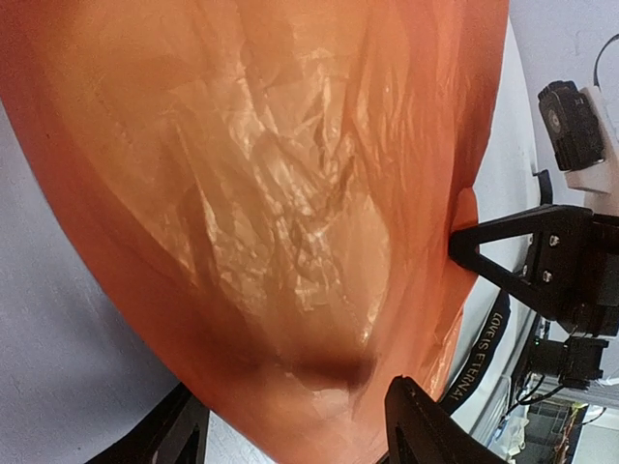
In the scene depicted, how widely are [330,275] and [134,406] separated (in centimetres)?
8.0

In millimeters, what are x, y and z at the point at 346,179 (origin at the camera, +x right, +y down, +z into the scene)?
(17, -18, 123)

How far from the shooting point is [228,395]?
3.71 inches

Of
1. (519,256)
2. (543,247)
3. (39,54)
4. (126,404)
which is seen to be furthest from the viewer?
(519,256)

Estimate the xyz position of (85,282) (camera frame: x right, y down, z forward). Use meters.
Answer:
(-0.057, 0.015, 0.073)

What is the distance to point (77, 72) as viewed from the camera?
6.4 centimetres

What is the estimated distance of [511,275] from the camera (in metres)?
0.166

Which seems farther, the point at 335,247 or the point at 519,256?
the point at 519,256

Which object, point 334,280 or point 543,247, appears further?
point 543,247

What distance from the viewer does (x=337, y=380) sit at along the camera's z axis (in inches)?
4.87

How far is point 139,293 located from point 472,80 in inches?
8.71

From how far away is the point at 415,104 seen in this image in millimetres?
154

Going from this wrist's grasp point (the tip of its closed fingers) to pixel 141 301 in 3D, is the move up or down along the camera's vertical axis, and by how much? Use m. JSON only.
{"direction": "up", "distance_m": 0.032}

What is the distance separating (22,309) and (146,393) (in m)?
0.044

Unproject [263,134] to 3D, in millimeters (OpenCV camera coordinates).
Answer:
(-11, -27, 94)

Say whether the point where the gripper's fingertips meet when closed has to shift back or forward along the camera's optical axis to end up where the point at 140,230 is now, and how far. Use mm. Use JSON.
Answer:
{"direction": "back", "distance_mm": 17}

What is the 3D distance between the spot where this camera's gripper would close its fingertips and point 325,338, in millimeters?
27

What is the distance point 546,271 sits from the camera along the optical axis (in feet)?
0.505

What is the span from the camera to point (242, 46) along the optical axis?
8.8 centimetres

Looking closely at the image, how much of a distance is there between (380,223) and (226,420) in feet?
0.326

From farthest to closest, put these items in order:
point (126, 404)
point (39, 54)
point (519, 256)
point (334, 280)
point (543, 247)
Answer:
1. point (519, 256)
2. point (543, 247)
3. point (334, 280)
4. point (126, 404)
5. point (39, 54)

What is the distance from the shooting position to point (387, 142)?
140 millimetres

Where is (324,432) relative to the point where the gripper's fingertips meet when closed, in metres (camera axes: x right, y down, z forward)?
(0.010, 0.037, 0.029)

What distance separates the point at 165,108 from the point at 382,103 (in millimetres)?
95

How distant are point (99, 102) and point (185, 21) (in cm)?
3.3

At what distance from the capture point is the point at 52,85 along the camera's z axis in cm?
6.1

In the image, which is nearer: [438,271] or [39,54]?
[39,54]
